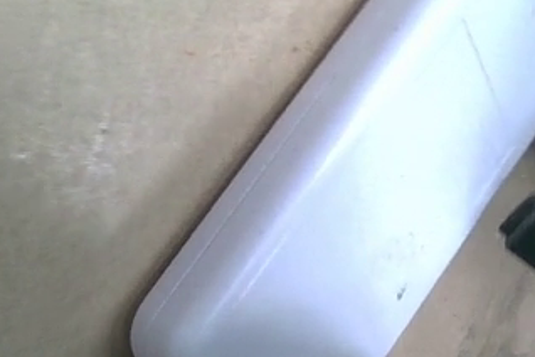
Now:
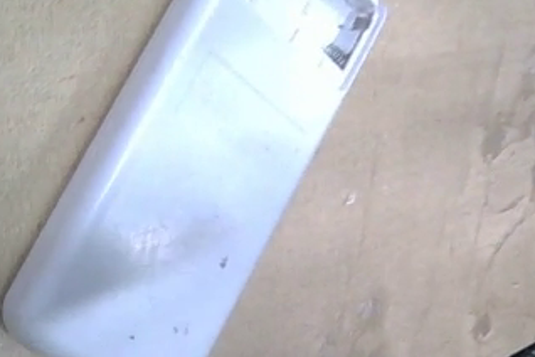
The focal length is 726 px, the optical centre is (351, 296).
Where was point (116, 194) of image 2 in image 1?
[347, 161]
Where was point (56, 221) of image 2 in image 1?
[259, 189]
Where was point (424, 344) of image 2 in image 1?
out of view
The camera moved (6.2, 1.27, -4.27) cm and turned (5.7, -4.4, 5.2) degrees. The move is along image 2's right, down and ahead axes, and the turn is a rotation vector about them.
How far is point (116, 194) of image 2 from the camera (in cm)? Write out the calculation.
Match in image 1: (347, 161)
Lens distortion: small
Without the rotation = (347, 161) rotated by (-5.7, 4.4, -5.2) degrees = (394, 233)
Parallax in x = 394 - 116 = 278 px
Pixels from centre = 394 - 351 = 43 px
Depth = (focal length * move right - pixels from centre * move ahead) / parallax = (726 * 6.2 - 43 * (-4.27)) / 278 = (4501.2 - (-183.61)) / 278 = 4684.81 / 278 = 16.9 cm
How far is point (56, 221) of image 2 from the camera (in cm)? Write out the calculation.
Match in image 1: (259, 189)
Lens distortion: small
Without the rotation = (259, 189) rotated by (-5.7, 4.4, -5.2) degrees = (310, 268)
Parallax in x = 310 - 56 = 254 px
Pixels from centre = 310 - 351 = -41 px
Depth = (focal length * move right - pixels from centre * move ahead) / parallax = (726 * 6.2 - (-41) * (-4.27)) / 254 = (4501.2 - 175.07) / 254 = 4326.13 / 254 = 17.0 cm
